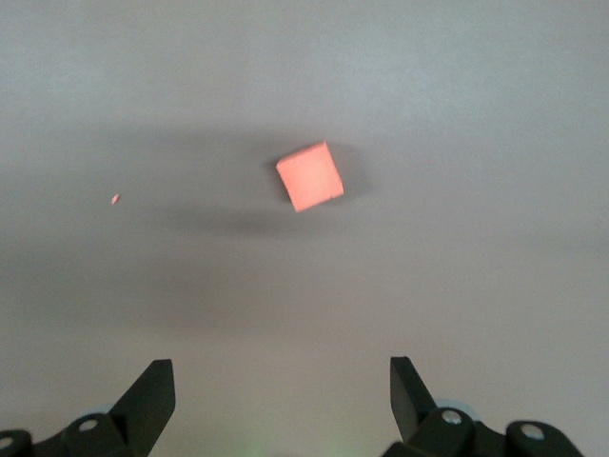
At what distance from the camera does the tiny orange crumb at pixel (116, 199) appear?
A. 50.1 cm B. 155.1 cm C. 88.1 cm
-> A
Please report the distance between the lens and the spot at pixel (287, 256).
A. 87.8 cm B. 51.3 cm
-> B
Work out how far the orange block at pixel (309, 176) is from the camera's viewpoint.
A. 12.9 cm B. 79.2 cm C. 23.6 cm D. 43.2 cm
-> D
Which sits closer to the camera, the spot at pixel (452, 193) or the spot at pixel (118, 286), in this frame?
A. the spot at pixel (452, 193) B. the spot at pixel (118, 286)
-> A
